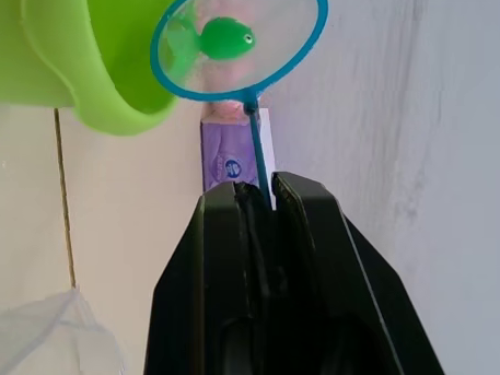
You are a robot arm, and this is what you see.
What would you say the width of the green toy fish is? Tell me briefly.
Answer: From the image, the width of the green toy fish is estimated at 1.9 centimetres.
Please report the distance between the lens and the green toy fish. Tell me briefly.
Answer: The green toy fish appears at a camera distance of 16.1 centimetres.
